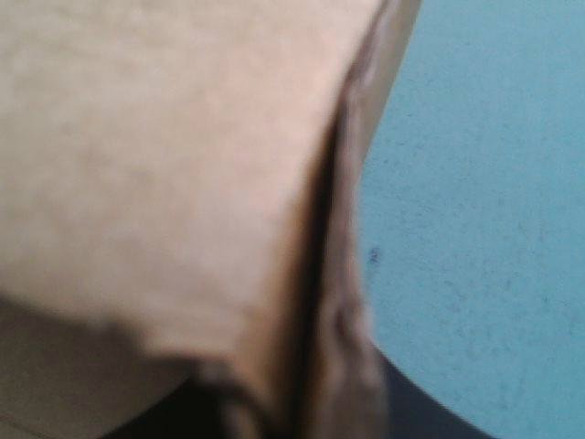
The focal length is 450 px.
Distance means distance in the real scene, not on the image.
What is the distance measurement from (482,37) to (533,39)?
0.115ft

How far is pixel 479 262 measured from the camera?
238 mm

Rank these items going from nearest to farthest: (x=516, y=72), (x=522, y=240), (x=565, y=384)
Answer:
(x=565, y=384) < (x=522, y=240) < (x=516, y=72)

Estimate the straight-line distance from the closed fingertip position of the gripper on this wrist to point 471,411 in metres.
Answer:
0.132

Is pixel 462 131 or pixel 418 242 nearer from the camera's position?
pixel 418 242

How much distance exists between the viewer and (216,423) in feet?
0.203

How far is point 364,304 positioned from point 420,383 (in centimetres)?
4.3

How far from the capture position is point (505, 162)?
26.6 centimetres

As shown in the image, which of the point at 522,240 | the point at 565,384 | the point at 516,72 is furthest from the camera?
the point at 516,72

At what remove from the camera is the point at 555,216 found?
251mm

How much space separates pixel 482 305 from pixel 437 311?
0.91 inches

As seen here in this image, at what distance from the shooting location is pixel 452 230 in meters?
0.245

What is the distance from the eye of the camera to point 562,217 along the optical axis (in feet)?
0.823

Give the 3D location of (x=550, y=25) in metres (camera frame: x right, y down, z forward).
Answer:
(0.180, -0.120, 0.316)

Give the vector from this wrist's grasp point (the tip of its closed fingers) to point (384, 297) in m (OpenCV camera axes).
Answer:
(0.045, 0.018, 0.105)

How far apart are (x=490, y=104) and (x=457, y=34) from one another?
0.060 metres

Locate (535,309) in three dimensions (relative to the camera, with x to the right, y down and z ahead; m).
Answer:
(0.122, 0.056, 0.227)

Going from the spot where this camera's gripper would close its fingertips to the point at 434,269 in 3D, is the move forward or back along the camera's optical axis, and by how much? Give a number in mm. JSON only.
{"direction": "forward", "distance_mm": 113}

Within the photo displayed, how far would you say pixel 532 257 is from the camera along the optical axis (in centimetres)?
24.0

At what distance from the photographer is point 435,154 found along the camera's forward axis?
0.874 feet

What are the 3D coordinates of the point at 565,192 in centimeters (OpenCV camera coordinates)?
(15.5, -0.3, 25.8)

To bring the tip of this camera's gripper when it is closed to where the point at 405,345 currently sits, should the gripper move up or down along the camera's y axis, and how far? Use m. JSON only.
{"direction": "down", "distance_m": 0.038}

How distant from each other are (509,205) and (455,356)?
0.091 m

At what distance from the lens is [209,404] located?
6.7 centimetres

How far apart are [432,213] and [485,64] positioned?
119 mm

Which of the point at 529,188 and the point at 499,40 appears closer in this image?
the point at 529,188
